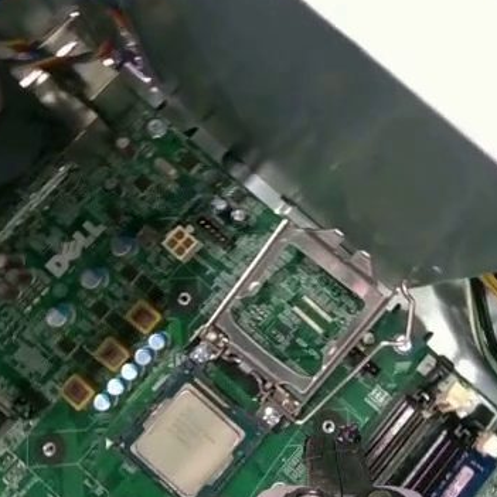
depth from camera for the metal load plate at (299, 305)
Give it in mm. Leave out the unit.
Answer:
224
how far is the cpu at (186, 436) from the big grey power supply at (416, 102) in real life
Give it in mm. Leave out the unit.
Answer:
164
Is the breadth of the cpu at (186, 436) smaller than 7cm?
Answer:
yes
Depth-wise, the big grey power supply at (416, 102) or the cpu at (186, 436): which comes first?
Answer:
big grey power supply
